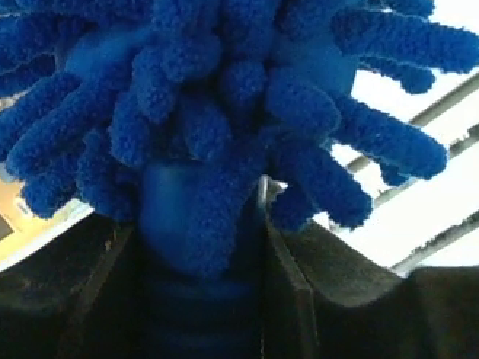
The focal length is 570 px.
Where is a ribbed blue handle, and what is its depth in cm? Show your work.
Position in the image: (200, 352)
Edge pixels: (145, 310), (259, 310)
Span in the image = 259 - 145 = 114 px
True span ~ 2.1 cm
Distance = focal length * true span / span in the image = 570 * 2.1 / 114 = 10.5 cm
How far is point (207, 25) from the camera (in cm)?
9.0
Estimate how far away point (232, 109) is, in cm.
9.5
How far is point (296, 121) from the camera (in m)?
0.09
